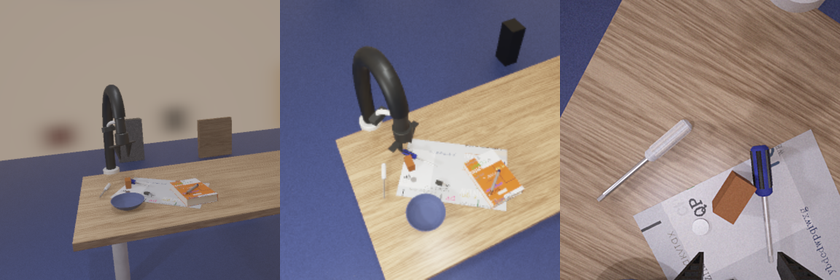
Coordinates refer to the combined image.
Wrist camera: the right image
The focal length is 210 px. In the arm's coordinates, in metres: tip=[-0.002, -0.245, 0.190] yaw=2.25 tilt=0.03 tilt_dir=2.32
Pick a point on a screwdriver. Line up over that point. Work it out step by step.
Screwdriver: pixel (763, 187)
Spot straight below the gripper: (725, 203)
Offset right in the image: about 0.044 m
Offset up in the image: about 0.013 m
Image right, in the arm's axes = (cos(yaw), sin(yaw)) = (cos(2.25), sin(2.25)) = (-0.628, 0.778)
Image up, in the arm's axes = (-sin(yaw), cos(yaw)) = (-0.778, -0.628)
Move = offset right * image right + offset up * image up = 0.044 * (-0.628, 0.778) + 0.013 * (-0.778, -0.628) = (-0.038, 0.026) m
Goal = tip + move = (-0.002, -0.245) + (-0.038, 0.026) = (-0.040, -0.219) m
Length of the move = sqrt((-0.038)^2 + 0.026^2) = 0.046 m
Lined up before moving (within 0.02 m)? 0.046 >= 0.02, so no
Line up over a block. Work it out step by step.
Block: pixel (732, 197)
Spot straight below the gripper: (725, 203)
Offset right in the image: about 0.008 m
Offset up in the image: about 0.007 m
Image right, in the arm's axes = (cos(yaw), sin(yaw)) = (cos(2.25), sin(2.25)) = (-0.628, 0.778)
Image up, in the arm's axes = (-sin(yaw), cos(yaw)) = (-0.778, -0.628)
Move = offset right * image right + offset up * image up = 0.008 * (-0.628, 0.778) + 0.007 * (-0.778, -0.628) = (-0.010, 0.002) m
Goal = tip + move = (-0.002, -0.245) + (-0.010, 0.002) = (-0.012, -0.243) m
Length of the move = sqrt((-0.010)^2 + 0.002^2) = 0.010 m
Lined up before moving (within 0.02 m)? 0.010 < 0.02, so yes
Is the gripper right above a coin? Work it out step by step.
Coin: pixel (700, 226)
Spot straight below the gripper: (725, 203)
Offset right in the image: about -0.027 m
Offset up in the image: about -0.041 m
Image right, in the arm's axes = (cos(yaw), sin(yaw)) = (cos(2.25), sin(2.25)) = (-0.628, 0.778)
Image up, in the arm's axes = (-sin(yaw), cos(yaw)) = (-0.778, -0.628)
Move = offset right * image right + offset up * image up = -0.027 * (-0.628, 0.778) + (-0.041) * (-0.778, -0.628) = (0.049, 0.005) m
Goal = tip + move = (-0.002, -0.245) + (0.049, 0.005) = (0.047, -0.240) m
Length of the move = sqrt(0.049^2 + 0.005^2) = 0.049 m
Lined up (within 0.02 m)? 0.049 >= 0.02, so no
